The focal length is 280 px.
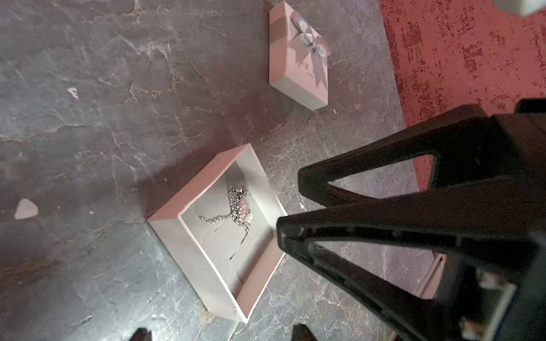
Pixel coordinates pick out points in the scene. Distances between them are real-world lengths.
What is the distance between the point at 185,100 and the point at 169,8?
0.06 metres

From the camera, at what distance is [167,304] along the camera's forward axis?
15.5cm

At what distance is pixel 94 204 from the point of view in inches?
5.16

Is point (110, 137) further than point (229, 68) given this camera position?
No

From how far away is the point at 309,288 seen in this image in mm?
266

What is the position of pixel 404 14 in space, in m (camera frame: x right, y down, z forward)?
(0.239, -0.277, 0.602)

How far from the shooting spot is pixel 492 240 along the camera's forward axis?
87mm

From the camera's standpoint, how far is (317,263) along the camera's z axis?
4.87 inches

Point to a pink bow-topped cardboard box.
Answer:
(299,56)

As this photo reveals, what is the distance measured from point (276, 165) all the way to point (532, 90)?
484 mm

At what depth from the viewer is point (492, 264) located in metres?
0.09

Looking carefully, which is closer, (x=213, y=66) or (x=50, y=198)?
(x=50, y=198)

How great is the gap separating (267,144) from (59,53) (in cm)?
16.4

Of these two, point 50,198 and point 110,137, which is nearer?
point 50,198

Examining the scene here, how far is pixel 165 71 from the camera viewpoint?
18.0 cm

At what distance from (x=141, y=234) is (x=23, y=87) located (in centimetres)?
8.9

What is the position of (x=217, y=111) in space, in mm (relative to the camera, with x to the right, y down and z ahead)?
(-43, -41, 211)

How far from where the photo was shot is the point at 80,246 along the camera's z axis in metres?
0.12
